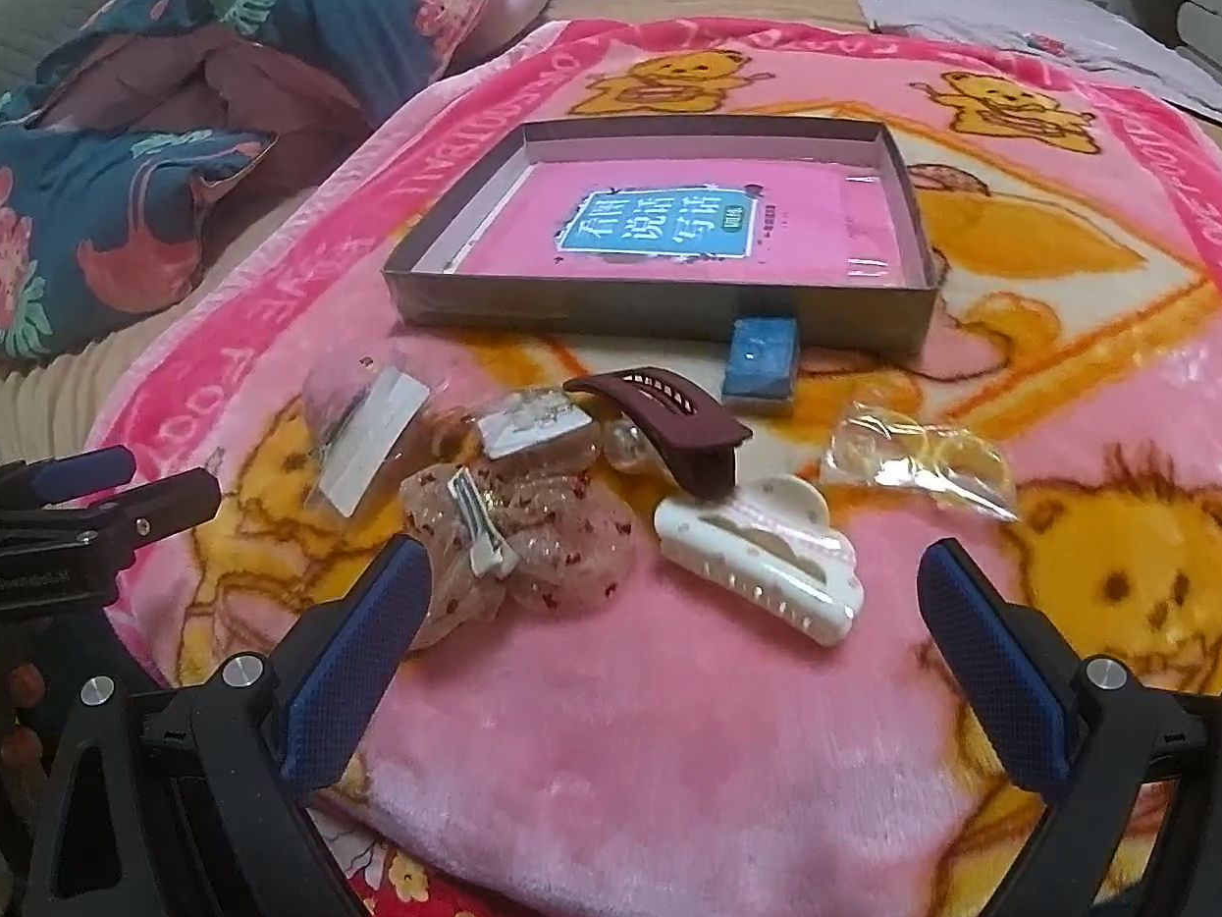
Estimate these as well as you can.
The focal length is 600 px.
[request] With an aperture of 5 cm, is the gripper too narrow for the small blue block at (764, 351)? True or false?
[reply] False
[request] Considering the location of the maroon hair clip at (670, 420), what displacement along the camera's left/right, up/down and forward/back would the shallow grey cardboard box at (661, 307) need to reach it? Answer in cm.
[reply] Right: 0.5 cm; down: 4.9 cm; back: 8.9 cm
